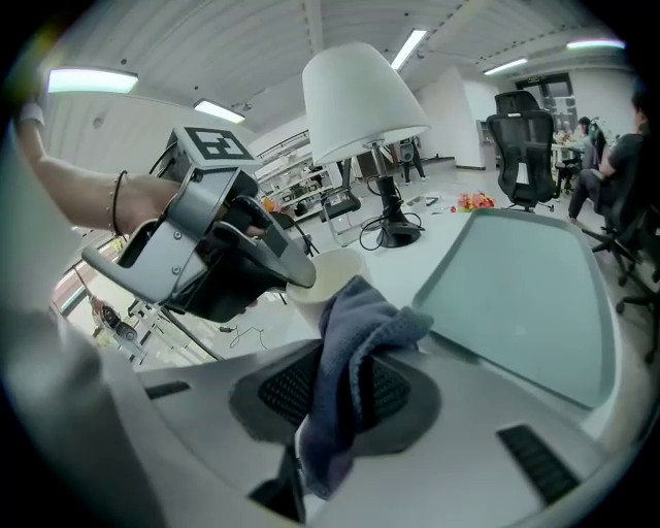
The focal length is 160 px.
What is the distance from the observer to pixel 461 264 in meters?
0.195

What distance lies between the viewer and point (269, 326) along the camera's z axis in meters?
1.277

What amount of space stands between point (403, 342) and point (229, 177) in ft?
0.518

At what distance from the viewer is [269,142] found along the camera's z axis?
3444mm

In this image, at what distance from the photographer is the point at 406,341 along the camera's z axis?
8.8 cm

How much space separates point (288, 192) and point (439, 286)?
4.082m

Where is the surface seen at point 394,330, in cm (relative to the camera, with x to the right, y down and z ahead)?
(3.6, 4.0, 8.6)

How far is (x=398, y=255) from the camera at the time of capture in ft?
0.913

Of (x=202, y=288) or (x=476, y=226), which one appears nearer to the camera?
(x=202, y=288)

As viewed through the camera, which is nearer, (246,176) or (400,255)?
(246,176)

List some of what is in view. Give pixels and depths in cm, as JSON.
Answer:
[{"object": "blue cloth", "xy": [355, 351], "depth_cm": 8.7}]

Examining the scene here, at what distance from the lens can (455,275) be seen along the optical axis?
7.31 inches

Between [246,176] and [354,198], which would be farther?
[354,198]

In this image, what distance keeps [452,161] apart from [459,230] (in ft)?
17.236

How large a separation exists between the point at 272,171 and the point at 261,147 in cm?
96.6

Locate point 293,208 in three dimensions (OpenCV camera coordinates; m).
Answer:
(-1.011, -1.365, 3.717)

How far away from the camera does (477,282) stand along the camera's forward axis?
0.528 ft

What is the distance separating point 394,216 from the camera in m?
0.296
